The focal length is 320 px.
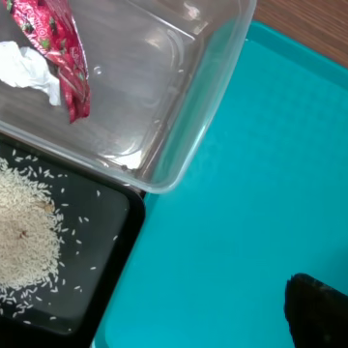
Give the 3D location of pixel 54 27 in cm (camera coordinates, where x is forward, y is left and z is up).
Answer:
(27.3, 10.8, 13.3)

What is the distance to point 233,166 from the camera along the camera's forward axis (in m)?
0.366

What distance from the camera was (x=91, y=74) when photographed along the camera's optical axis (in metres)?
0.320

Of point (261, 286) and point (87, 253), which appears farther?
point (261, 286)

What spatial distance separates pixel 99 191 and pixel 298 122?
0.244 m

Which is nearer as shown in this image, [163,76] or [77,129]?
[77,129]

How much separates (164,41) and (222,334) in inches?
13.26

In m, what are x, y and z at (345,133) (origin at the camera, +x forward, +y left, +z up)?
(0.404, -0.206, 0.049)

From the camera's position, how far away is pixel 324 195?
40.0 centimetres

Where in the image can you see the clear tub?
(165, 86)

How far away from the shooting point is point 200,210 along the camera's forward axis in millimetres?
358

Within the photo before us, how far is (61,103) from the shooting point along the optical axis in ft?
1.015

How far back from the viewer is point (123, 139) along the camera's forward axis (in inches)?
13.04

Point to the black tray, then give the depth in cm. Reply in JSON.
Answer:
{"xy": [117, 242], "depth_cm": 33.5}

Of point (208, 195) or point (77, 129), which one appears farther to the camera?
point (208, 195)

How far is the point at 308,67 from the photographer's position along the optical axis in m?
0.383

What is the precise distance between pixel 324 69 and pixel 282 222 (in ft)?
0.608

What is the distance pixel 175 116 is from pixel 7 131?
17.1 cm

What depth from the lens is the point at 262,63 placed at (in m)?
0.369
